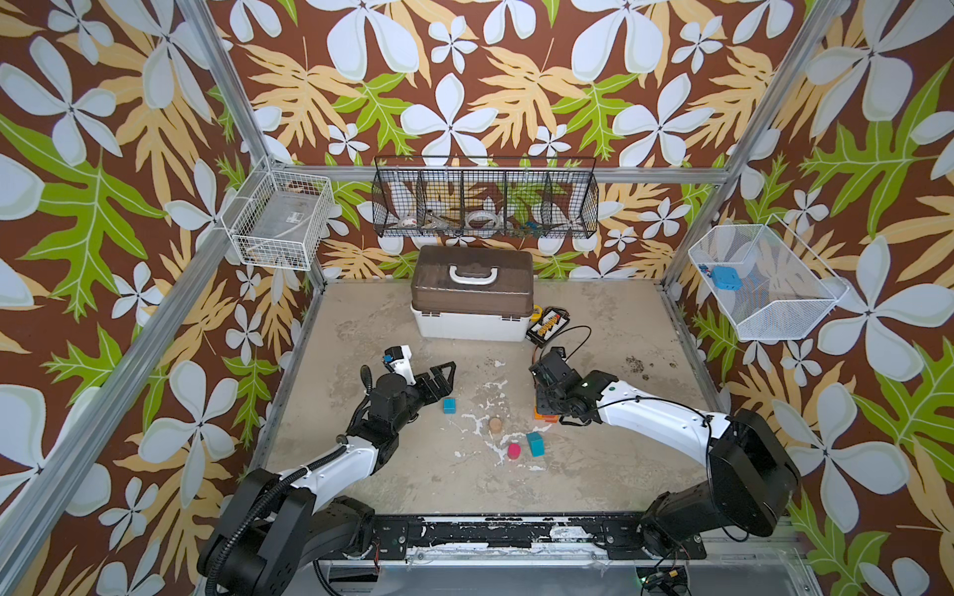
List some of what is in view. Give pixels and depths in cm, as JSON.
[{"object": "blue device in basket", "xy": [725, 277], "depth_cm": 87.2}, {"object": "black wire basket", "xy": [423, 200], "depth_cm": 99.6}, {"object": "black battery pack", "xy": [553, 320], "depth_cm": 110.1}, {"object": "teal rectangular block", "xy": [536, 443], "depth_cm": 87.5}, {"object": "white box with brown lid", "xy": [457, 292], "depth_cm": 91.3}, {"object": "black base rail", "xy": [579, 537], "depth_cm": 76.8}]
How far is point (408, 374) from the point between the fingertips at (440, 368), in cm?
10.7
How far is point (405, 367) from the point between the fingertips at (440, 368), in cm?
10.8
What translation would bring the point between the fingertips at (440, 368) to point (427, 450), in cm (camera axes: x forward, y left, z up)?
1.4, 3.4, -19.9
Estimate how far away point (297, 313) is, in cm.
114.1
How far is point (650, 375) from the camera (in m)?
1.011
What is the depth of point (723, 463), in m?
0.429
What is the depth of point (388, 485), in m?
0.826
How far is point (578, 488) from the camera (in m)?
0.825
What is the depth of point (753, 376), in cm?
88.6
